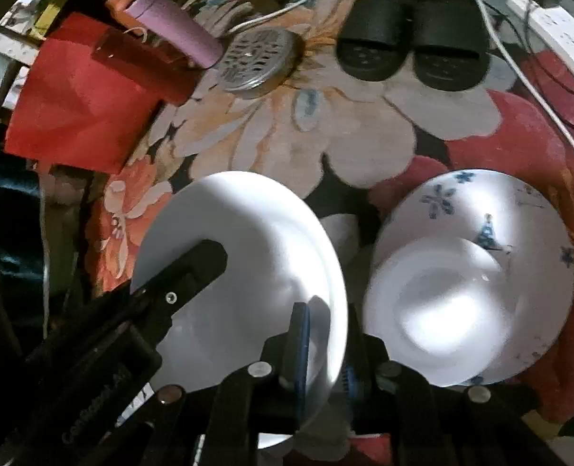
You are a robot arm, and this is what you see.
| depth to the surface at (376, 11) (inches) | 11.3 |
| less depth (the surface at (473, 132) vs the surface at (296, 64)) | surface at (473, 132) |
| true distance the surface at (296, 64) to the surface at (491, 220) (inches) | 13.9 |
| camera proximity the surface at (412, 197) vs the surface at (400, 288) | surface at (400, 288) |
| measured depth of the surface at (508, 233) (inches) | 8.1 |
